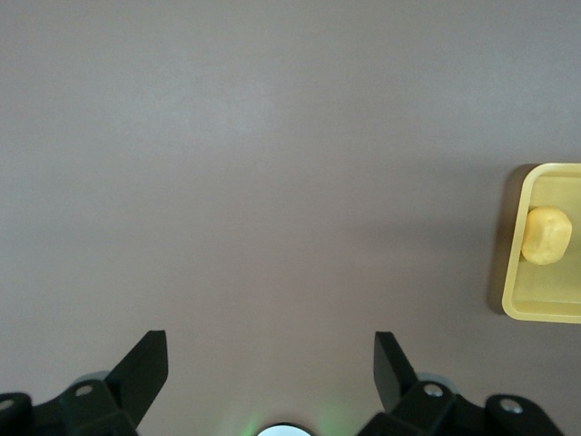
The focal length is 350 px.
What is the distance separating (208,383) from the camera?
2.332ft

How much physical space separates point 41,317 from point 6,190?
264mm

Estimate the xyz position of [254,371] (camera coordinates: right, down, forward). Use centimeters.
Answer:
(-7.6, 29.6, 69.2)

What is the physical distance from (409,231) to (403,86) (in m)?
0.23

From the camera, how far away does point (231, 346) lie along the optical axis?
68.4 cm

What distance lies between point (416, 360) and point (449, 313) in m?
0.11

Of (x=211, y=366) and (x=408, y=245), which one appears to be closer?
(x=408, y=245)

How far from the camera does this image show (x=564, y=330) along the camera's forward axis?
1.987 ft

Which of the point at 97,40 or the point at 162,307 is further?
the point at 162,307

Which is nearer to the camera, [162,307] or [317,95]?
[317,95]

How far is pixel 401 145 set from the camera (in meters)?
0.56

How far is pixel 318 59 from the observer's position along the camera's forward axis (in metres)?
0.55

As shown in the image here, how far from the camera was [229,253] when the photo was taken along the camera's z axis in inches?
25.11

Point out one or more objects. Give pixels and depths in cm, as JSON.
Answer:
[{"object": "potato", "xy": [546, 234], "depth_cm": 53.2}]

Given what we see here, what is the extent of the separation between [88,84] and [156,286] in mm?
376

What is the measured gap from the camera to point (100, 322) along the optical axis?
0.70 m

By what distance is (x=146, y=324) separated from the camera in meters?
0.69

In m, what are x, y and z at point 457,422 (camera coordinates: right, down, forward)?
(0.046, 0.057, 0.098)
